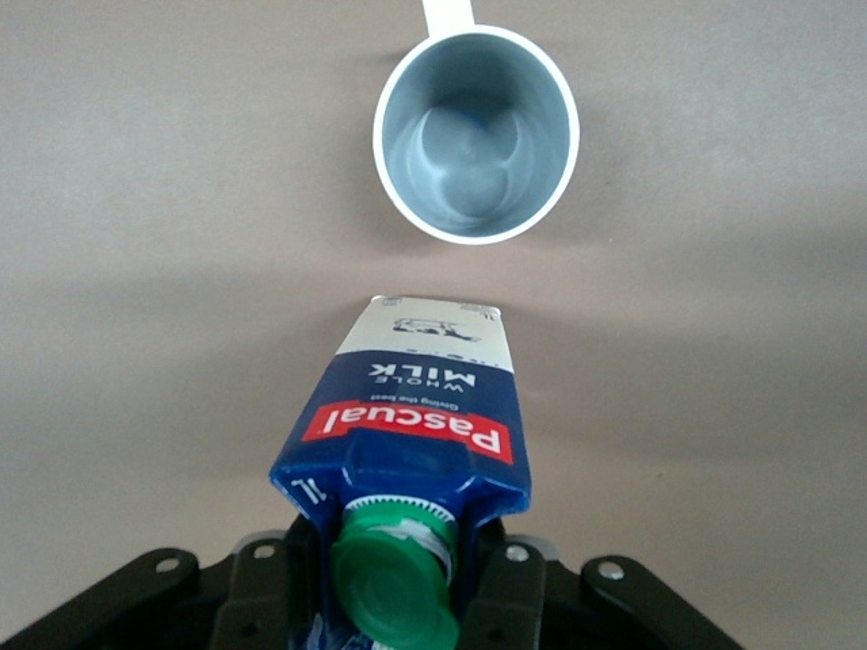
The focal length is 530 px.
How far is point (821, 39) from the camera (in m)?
0.275
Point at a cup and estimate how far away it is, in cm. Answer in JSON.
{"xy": [477, 129], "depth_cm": 29.1}
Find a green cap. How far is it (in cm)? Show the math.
Pixel: (386, 572)
Opposite edges: (331, 575), (449, 575)
Apparent span = 449 - 331 = 118 px
True span ≈ 2.8 cm
Distance from the camera = focal length × true span / apparent span = 530 × 2.8 / 118 = 12.6 cm
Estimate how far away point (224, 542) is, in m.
0.366
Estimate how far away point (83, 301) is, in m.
0.331
